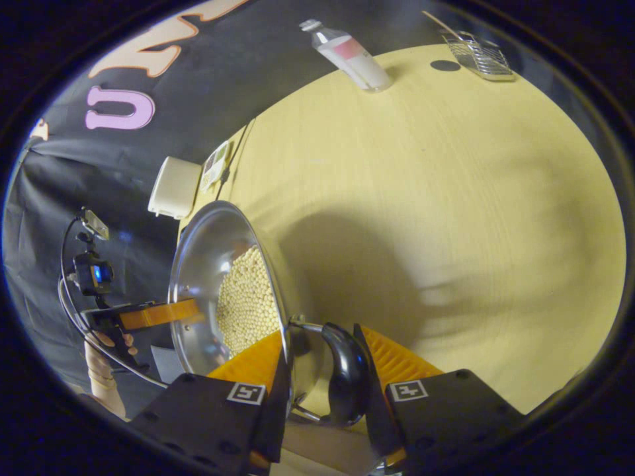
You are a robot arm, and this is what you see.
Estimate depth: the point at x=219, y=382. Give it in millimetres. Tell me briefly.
Maybe 62 mm.
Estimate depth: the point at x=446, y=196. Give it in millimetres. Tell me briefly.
Maybe 147 mm.
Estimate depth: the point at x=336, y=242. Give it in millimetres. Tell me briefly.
Maybe 208 mm.
